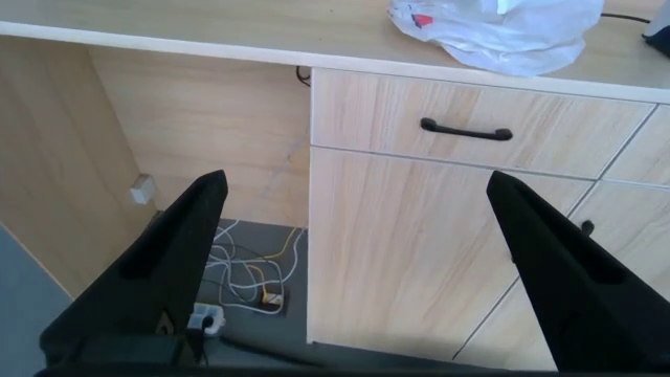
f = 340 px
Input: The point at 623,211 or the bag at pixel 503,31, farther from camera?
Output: The point at 623,211.
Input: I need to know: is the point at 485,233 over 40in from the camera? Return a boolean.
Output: False
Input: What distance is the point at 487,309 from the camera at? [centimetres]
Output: That's 84.1cm.
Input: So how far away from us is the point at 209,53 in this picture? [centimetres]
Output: Depth: 46.2cm.
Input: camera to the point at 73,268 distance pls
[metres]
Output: Depth: 1.095m.
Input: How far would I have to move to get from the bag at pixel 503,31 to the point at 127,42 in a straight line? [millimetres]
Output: About 479mm apart.
